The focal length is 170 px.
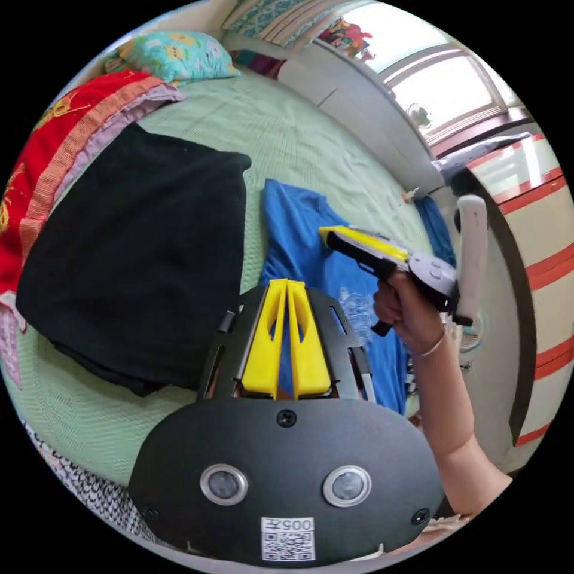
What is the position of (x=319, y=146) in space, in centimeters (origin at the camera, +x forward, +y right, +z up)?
(51.9, 12.2, 58.2)

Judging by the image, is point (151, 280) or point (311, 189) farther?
point (311, 189)

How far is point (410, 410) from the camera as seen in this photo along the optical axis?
1.557ft

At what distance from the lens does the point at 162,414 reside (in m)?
0.146

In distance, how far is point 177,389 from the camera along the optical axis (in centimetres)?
16.5

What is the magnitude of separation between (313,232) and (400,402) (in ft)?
1.937

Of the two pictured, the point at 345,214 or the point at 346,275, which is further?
the point at 345,214

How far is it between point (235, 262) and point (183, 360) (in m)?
0.139

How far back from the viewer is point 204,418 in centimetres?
4.4

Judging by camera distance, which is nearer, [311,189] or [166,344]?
[166,344]

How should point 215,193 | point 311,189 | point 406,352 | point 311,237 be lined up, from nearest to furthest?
point 215,193, point 311,237, point 311,189, point 406,352

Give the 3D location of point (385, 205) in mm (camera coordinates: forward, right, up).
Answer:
(790, 552, 491)

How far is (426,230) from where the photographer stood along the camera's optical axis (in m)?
1.400

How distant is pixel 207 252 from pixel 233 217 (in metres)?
0.071

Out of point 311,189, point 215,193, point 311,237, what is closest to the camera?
point 215,193

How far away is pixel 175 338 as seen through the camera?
150 mm

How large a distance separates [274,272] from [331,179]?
0.425 metres

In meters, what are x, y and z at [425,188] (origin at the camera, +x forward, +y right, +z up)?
(1.370, 1.630, 1.237)

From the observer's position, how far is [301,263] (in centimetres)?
29.8

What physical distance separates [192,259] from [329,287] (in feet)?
0.811

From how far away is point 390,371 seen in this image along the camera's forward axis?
0.412m

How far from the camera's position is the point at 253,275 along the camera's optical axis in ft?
0.803

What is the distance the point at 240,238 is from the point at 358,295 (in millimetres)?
294
